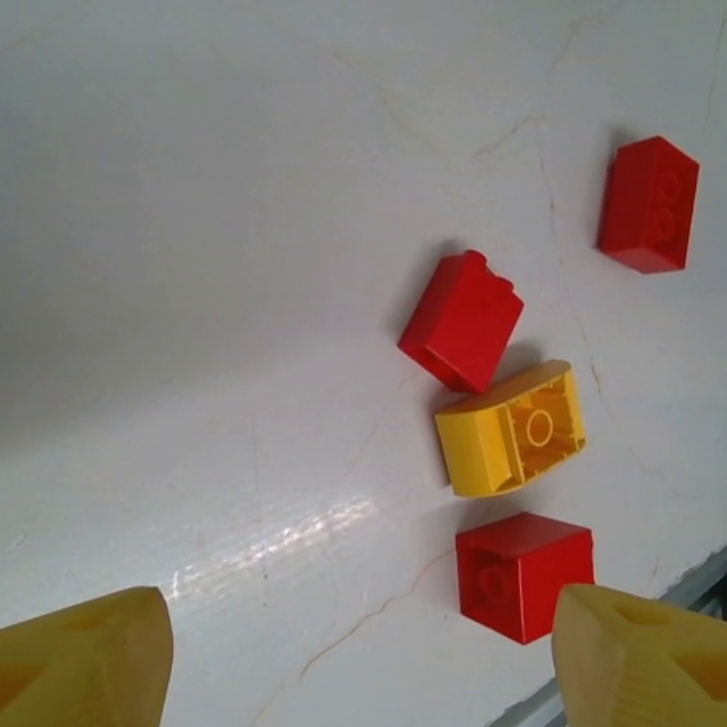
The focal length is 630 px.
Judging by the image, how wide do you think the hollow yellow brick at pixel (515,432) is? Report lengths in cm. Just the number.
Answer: 3.5
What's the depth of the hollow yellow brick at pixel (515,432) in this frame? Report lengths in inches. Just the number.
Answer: 8.8
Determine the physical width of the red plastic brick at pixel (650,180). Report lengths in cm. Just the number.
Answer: 3.6
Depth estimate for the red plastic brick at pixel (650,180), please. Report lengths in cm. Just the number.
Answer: 25.5
